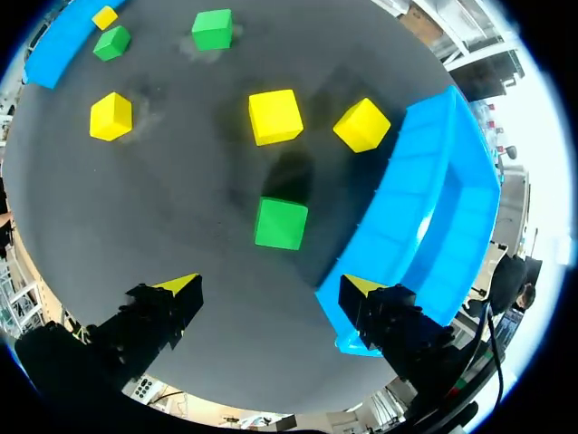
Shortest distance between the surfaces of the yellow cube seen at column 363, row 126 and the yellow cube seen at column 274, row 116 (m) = 0.033
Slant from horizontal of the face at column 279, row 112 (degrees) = 2
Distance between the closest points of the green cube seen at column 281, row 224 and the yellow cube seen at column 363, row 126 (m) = 0.063
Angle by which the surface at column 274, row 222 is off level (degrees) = 1
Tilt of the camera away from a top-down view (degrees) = 14
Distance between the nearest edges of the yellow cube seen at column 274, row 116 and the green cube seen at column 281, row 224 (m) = 0.035
